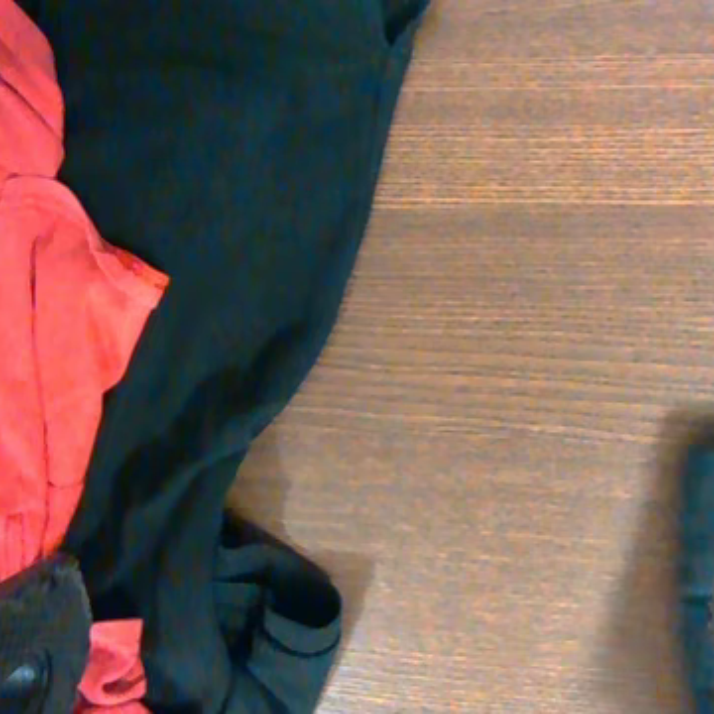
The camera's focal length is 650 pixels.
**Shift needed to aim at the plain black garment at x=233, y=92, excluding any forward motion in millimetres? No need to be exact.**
79 left, 52 up

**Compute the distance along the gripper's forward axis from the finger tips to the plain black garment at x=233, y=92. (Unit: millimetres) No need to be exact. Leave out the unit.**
248

